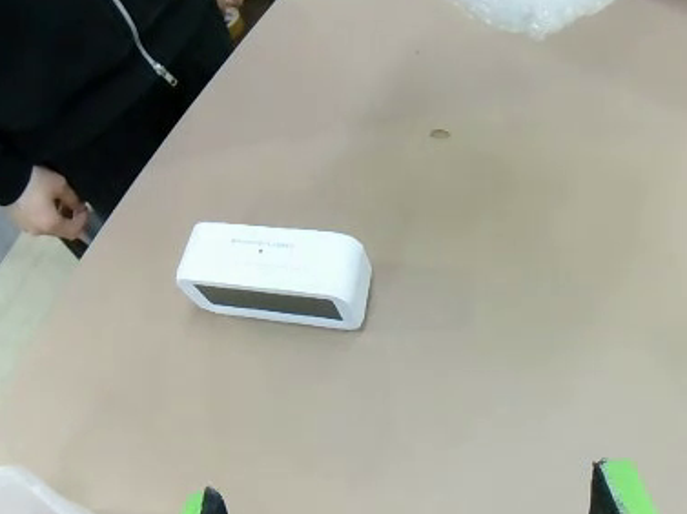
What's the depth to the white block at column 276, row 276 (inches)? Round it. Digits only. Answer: 18
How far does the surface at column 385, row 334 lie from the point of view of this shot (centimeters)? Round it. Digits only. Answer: 49
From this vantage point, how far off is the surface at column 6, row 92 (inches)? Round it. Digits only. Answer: 24
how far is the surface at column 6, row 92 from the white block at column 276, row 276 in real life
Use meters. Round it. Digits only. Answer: 0.38
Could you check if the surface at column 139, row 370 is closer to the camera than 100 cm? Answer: Yes
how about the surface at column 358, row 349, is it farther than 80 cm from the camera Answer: No
